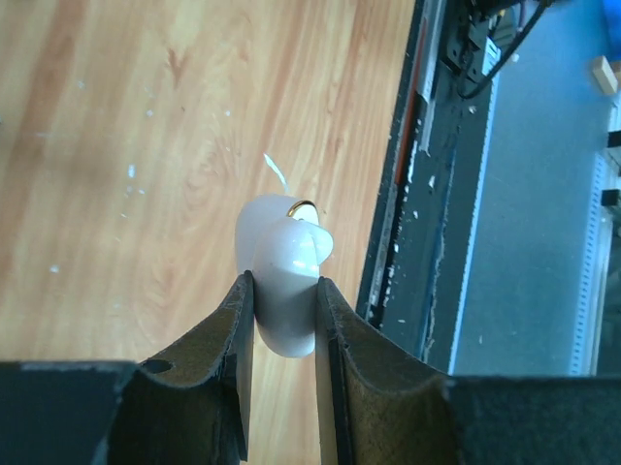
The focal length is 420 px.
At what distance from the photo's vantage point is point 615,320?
79.5 centimetres

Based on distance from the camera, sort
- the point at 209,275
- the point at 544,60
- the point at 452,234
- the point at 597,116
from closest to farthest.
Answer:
the point at 209,275
the point at 452,234
the point at 544,60
the point at 597,116

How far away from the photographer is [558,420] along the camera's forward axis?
0.108 feet

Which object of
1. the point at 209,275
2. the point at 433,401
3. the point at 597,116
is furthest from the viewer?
the point at 597,116

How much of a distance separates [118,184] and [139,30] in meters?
0.10

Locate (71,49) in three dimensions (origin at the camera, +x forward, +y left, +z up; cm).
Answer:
(22.7, 13.3, 10.2)

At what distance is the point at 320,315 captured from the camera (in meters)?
0.12

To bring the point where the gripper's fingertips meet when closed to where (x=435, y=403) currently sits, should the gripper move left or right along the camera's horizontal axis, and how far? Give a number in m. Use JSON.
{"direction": "right", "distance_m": 0.020}

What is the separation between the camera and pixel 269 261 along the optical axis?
13.2cm

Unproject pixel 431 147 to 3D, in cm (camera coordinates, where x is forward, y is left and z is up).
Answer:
(43.9, -12.4, 8.7)

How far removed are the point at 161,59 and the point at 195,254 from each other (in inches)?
4.94

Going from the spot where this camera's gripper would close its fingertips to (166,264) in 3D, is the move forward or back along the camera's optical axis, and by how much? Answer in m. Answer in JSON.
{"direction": "forward", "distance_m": 0.114}

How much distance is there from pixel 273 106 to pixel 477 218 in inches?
11.61

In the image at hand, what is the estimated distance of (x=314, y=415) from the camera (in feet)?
1.13

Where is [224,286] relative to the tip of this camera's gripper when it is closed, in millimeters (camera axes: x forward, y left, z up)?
(140, 52, -19)

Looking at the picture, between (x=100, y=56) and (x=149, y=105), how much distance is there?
3.7 cm

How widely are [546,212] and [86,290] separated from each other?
60.2cm

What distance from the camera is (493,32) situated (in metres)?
0.51

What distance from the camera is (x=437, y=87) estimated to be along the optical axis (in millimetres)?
445

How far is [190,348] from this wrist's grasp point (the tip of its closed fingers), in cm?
6.7

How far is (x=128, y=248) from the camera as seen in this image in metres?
0.25

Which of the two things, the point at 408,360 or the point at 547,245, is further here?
the point at 547,245

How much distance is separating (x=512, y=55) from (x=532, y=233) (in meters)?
0.23

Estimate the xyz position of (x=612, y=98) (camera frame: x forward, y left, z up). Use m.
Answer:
(0.779, -0.546, 0.243)

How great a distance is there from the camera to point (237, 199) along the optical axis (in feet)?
0.97

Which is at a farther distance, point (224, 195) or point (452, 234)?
point (452, 234)

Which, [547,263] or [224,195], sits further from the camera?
[547,263]
